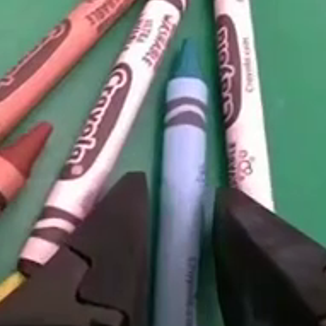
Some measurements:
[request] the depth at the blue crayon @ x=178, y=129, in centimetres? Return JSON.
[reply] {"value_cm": 11.3}
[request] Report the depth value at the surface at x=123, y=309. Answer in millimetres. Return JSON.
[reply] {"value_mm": 62}
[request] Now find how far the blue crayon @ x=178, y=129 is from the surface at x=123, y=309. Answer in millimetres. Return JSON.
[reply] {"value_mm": 57}
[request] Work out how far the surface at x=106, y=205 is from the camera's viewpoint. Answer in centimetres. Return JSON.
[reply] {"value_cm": 9.1}
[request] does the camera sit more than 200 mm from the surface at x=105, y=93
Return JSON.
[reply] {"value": false}
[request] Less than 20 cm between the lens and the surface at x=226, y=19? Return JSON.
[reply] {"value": true}
